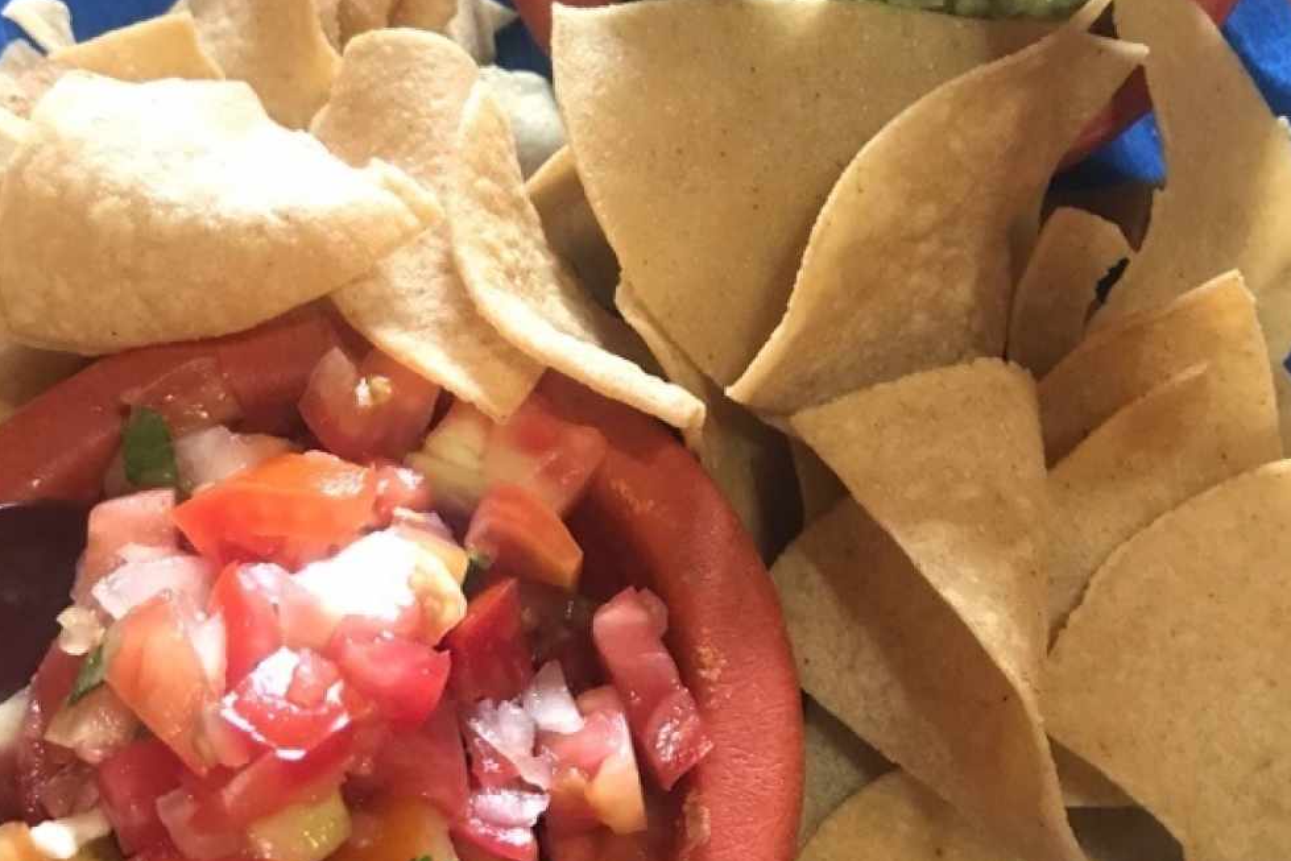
The diced tomato at 296,506 has a depth from the camera of thirty-one centimetres.
The image puts the tortilla chip at 1274,700 at a depth of thirty-four centimetres.
From the viewpoint of this photo, the spot at pixel 393,365 is thirty-four centimetres away.
Comparing the spot at pixel 987,307 and the pico de gallo, the more distant object is the spot at pixel 987,307.
From where the picture was taken, the spot at pixel 666,659 is about thirty-two centimetres away.
Measured point to point, the diced tomato at 296,506 and the tortilla chip at 1274,700 are thirteen centimetres apart.
In the real scene, the pico de gallo at 302,785 and the spot at pixel 965,384 are separated by ten centimetres, point to point.
